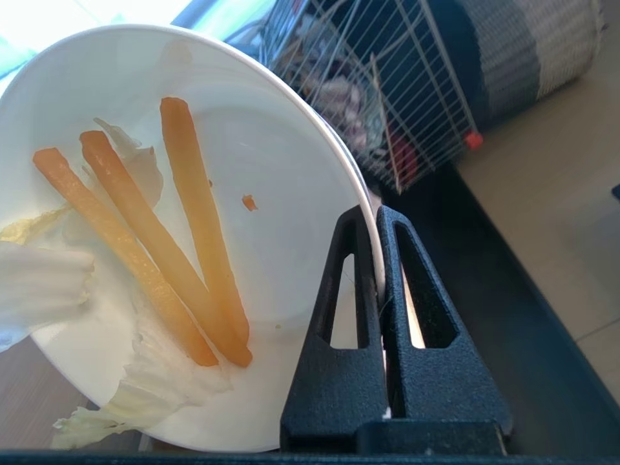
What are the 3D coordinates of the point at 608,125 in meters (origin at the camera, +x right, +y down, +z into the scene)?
(0.591, -0.212, 0.785)

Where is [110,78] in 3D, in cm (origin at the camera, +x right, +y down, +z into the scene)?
(-6.2, -4.8, 13.5)

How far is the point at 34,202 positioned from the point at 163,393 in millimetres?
85

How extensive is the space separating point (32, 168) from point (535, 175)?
2.985 feet

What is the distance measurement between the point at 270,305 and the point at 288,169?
63mm

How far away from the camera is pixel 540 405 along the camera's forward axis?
634 millimetres

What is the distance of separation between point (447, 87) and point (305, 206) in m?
0.762

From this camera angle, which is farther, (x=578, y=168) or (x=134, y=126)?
(x=578, y=168)

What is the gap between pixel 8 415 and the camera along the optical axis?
615mm

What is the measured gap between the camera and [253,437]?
0.154m

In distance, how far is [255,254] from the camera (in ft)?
0.567

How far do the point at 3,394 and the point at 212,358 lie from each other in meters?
0.626

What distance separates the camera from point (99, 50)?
12.1 cm

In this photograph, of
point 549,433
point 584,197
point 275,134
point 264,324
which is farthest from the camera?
point 584,197

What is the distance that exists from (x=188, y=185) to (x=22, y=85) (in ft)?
0.191

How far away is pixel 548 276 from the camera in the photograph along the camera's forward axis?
2.386 ft

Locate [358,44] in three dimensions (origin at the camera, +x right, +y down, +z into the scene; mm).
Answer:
(91, -352, 782)

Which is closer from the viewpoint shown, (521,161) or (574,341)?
(574,341)

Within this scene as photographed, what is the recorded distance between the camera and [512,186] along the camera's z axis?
884mm

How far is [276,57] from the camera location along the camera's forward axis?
0.868 meters

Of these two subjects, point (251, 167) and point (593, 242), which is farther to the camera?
point (593, 242)

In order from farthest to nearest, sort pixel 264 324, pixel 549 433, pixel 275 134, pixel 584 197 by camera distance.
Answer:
pixel 584 197 > pixel 549 433 > pixel 264 324 > pixel 275 134

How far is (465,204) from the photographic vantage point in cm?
95.1
